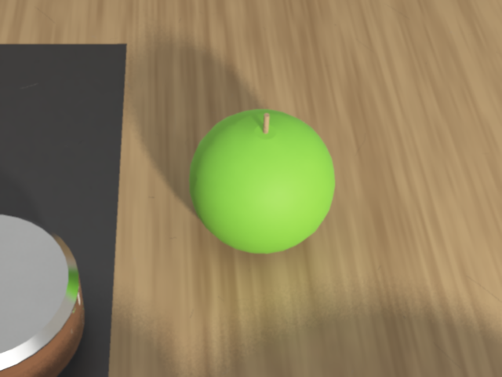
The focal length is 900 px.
| the point at column 2, row 276 observed depth | 37.9 centimeters |
| sensor-to-point at column 236, row 221 distance | 40.2 centimeters |
| range the point at column 10, row 117 to the point at column 198, row 73 | 11.1 centimeters |
| farther from lens, the point at column 198, row 73 or the point at column 150, row 291 | the point at column 198, row 73 |
| farthest of the point at column 10, row 117 and the point at column 312, row 156 | the point at column 10, row 117 |
| the point at column 412, row 312 depth estimate | 41.9 centimeters |
| straight-line distance the point at column 2, row 276 to the point at column 150, row 291 | 7.2 centimeters |
| Euclidean the point at column 312, row 156–the point at column 236, row 221 | 4.5 centimeters |
